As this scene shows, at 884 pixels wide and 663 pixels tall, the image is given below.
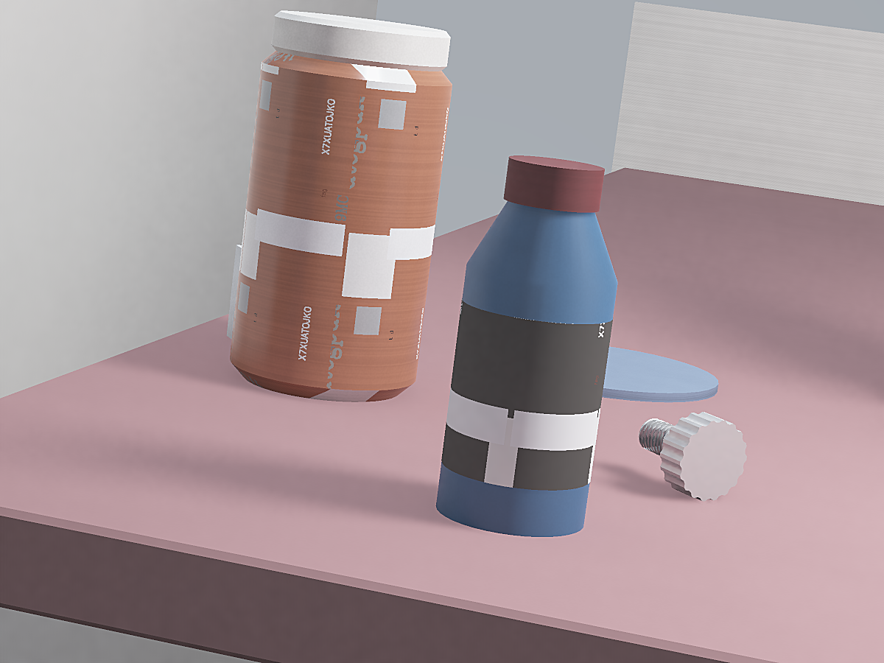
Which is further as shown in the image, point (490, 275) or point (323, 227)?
point (323, 227)

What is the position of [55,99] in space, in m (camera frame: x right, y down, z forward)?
(-0.251, -0.151, 1.351)

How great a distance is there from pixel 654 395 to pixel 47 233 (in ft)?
2.02

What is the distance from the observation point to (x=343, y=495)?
0.66 m

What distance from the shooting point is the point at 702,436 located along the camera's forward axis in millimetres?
707

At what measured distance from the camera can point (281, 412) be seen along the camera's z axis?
30.25 inches

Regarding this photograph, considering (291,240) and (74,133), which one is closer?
(291,240)

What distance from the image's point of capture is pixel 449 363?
2.954ft

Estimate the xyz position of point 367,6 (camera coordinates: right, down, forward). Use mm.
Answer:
(-71, -308, 1975)

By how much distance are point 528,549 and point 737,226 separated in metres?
0.97

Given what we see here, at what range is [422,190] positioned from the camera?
31.19 inches

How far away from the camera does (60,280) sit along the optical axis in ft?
4.61

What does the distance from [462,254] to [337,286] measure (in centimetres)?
45.9

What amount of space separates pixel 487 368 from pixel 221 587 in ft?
0.36

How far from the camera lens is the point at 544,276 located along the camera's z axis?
62.8 centimetres

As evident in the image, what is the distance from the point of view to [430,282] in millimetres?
1117

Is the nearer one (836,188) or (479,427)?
(479,427)
